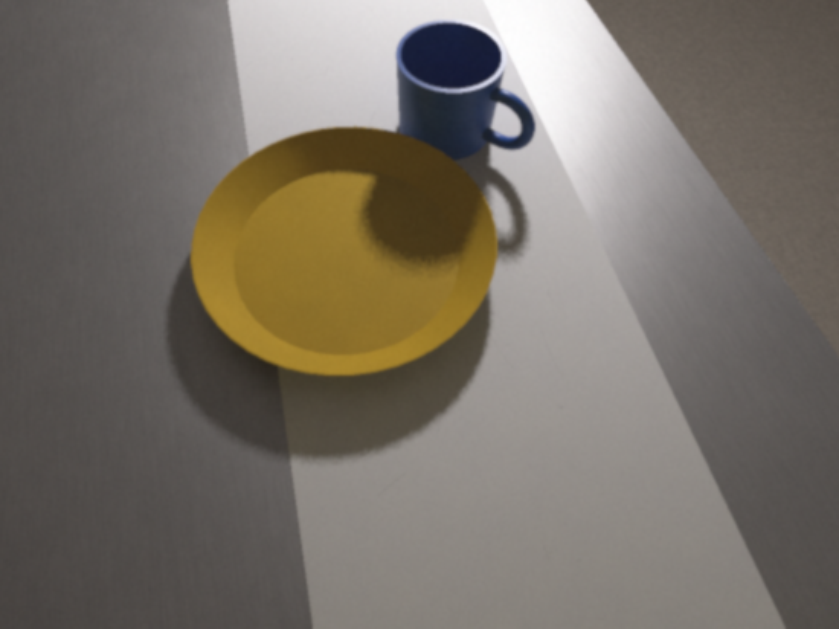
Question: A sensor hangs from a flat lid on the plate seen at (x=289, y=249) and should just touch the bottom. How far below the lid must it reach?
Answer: ~0.8 inches

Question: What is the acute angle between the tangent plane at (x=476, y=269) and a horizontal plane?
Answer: ~42 deg

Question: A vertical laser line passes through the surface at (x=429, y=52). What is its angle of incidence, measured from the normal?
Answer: ~88 deg

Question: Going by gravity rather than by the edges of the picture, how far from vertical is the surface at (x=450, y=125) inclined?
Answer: ~3 deg

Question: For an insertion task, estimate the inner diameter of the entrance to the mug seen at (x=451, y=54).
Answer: ~2.9 inches

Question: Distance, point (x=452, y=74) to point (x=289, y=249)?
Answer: ~7.8 inches

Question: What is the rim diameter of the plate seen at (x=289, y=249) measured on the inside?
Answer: ~7.9 inches

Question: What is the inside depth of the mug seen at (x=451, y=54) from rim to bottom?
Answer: ~2.6 inches

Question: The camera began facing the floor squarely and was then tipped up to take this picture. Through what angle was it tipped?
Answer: ~30 deg

